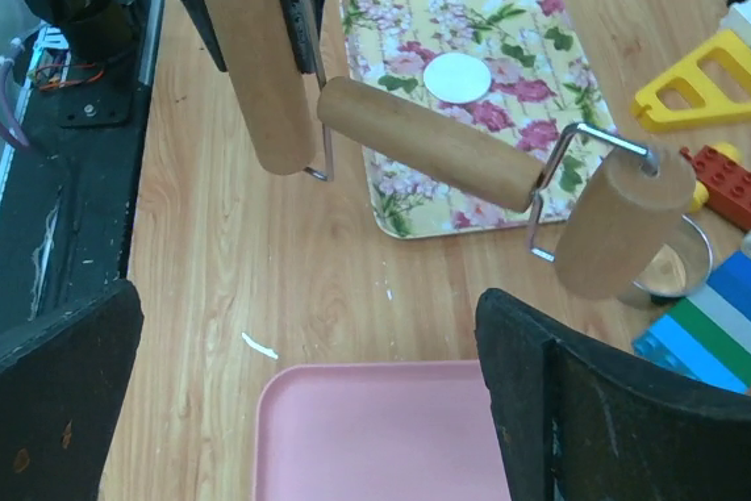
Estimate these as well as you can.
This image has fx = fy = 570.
To get the wooden roller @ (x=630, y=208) more centred, should the arm rotate the camera a bit left?
=> no
If an object at the centre and the wooden roller were listed from left to right, would the wooden roller be listed before or after the centre object?
=> after
